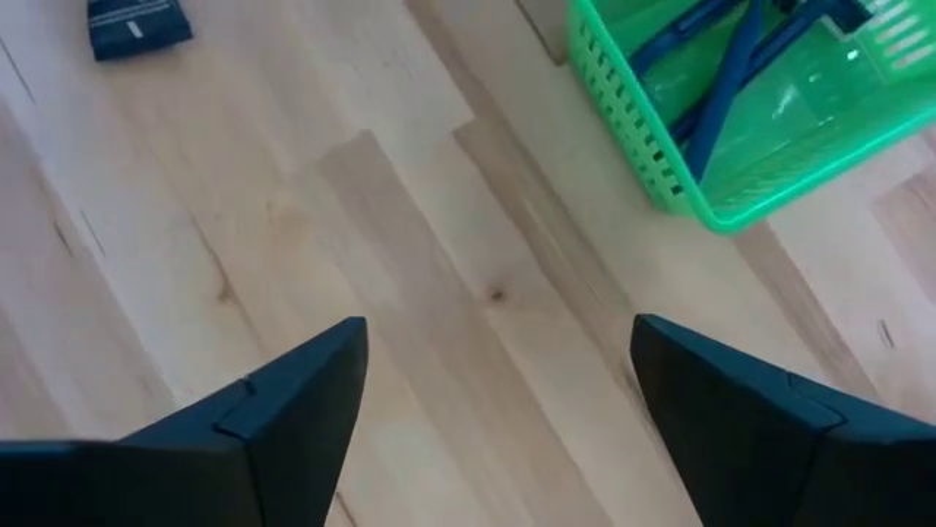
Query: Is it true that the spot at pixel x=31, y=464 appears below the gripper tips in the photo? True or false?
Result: True.
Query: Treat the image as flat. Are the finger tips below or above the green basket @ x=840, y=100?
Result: In the image, the finger tips are below the green basket @ x=840, y=100.
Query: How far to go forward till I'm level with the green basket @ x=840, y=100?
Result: That'd be 13.4 centimetres.
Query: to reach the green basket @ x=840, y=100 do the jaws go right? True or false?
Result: true
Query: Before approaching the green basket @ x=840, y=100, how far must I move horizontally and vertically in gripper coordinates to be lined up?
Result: Shift 16.1 centimetres right and 5.0 centimetres up.
